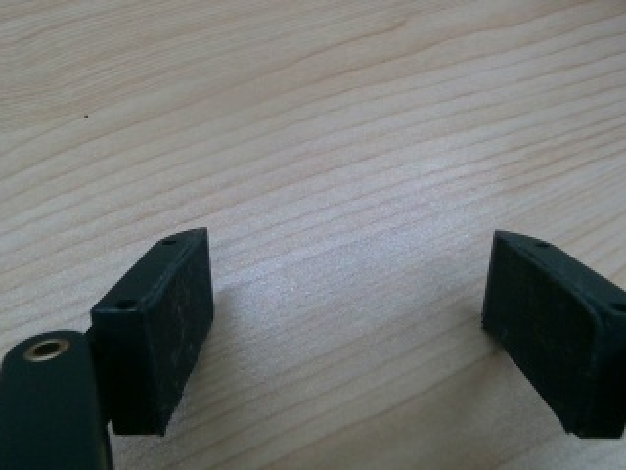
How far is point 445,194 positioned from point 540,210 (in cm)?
2.7

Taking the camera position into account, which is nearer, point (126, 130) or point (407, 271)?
point (407, 271)

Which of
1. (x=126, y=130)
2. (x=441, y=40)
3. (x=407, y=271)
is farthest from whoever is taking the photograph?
(x=441, y=40)

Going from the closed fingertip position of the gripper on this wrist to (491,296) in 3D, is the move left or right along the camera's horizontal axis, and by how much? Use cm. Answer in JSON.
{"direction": "right", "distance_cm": 3.2}

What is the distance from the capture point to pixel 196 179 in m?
0.126

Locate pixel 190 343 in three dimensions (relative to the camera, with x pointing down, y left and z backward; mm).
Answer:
(20, 23, -78)

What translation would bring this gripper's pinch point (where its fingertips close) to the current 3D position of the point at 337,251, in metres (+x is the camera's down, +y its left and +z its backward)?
(-0.003, 0.002, -0.001)

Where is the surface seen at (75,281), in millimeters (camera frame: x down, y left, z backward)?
(12, 62, -109)

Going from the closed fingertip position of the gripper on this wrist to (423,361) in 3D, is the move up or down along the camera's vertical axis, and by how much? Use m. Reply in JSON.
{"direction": "down", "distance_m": 0.022}

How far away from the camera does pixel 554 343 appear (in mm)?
69

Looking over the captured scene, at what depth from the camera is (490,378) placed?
0.098 meters

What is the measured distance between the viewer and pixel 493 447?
3.59 inches

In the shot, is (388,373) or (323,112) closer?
(388,373)

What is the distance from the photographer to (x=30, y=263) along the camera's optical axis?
4.39 inches

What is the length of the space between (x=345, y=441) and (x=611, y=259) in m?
0.085

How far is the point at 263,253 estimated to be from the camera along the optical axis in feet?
0.374

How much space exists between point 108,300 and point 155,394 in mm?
16

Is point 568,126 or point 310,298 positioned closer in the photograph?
point 310,298

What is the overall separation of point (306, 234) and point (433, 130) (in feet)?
0.183

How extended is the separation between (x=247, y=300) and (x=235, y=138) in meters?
0.055

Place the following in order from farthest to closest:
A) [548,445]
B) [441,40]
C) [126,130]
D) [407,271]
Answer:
[441,40] > [126,130] > [407,271] > [548,445]

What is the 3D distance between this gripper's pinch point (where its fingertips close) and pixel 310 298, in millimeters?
14

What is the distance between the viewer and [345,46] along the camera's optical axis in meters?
0.157

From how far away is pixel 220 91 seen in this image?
0.474 feet

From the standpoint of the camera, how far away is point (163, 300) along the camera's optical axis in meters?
0.066

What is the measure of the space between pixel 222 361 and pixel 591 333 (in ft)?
0.244

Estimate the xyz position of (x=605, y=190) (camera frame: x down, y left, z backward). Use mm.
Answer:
(-13, -86, -125)
